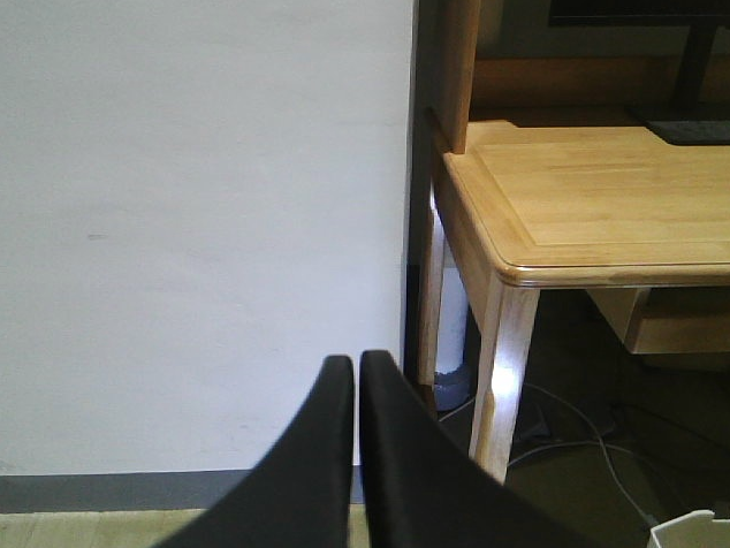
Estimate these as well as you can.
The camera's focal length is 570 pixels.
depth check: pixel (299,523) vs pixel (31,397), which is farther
Looks like pixel (31,397).
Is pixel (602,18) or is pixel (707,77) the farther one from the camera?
I think pixel (707,77).
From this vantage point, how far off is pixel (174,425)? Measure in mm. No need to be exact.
Roughly 1021 millimetres.
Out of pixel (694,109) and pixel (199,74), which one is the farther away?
pixel (694,109)
